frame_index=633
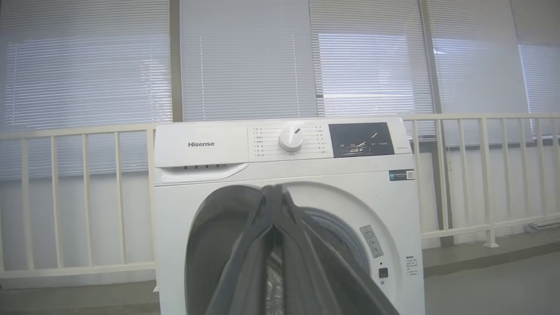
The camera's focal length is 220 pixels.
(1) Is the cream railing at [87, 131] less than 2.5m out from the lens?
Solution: Yes
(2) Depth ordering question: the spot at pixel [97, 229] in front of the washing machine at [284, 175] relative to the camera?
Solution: No
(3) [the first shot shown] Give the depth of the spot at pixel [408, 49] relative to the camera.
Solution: 1.34m
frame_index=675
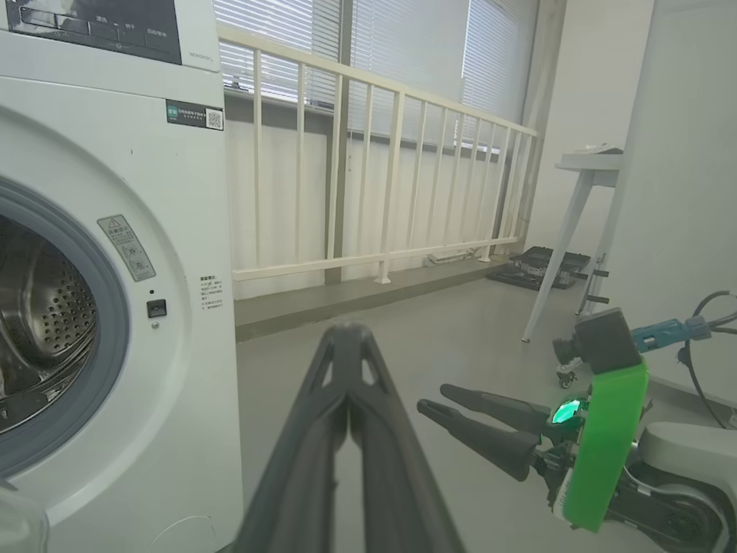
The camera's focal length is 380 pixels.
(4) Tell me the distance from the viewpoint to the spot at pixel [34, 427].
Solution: 0.41m
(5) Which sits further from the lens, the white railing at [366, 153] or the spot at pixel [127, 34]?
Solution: The white railing at [366, 153]
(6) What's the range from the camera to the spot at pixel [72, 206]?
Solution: 0.36m
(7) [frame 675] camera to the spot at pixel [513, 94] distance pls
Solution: 2.11m
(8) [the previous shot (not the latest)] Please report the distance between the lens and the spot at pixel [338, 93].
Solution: 1.29m
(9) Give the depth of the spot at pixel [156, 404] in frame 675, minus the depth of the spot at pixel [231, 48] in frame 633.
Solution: -0.74m
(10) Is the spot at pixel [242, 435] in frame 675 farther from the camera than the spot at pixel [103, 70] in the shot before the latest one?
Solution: No
